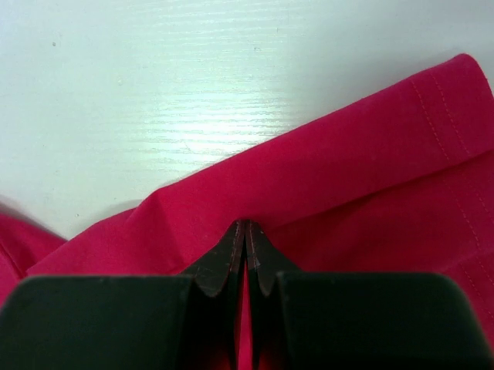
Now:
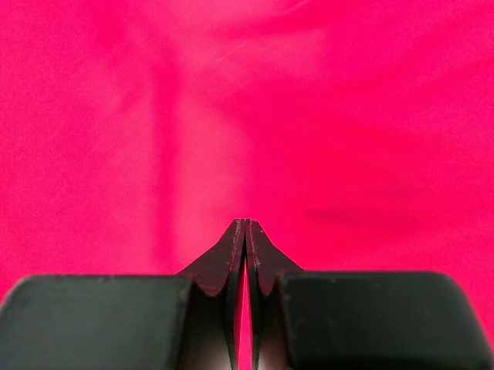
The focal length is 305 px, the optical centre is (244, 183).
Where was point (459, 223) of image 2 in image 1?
out of view
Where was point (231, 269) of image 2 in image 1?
on the gripper
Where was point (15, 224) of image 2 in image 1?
out of view
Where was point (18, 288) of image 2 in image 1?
on the gripper
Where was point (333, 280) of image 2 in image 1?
on the gripper
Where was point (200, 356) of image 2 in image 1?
on the gripper
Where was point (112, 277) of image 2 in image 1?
on the gripper
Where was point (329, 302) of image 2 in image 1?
on the gripper
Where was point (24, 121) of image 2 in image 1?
out of view
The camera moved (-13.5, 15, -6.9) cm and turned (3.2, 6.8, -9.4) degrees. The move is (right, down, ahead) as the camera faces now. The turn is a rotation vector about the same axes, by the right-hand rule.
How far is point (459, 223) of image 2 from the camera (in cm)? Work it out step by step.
Same point in image 1: out of view, so can't triangulate
Estimated depth ≈ 22.8 cm
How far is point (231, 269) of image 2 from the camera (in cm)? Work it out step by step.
Same point in image 1: it moves with the camera, so can't triangulate
Estimated depth ≈ 8.4 cm
